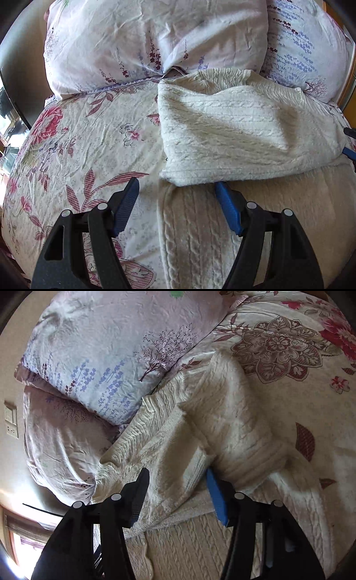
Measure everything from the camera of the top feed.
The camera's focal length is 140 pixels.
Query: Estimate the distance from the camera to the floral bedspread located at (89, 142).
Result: 0.161 m
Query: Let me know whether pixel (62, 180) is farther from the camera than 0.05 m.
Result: yes
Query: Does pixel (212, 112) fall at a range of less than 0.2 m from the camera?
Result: yes
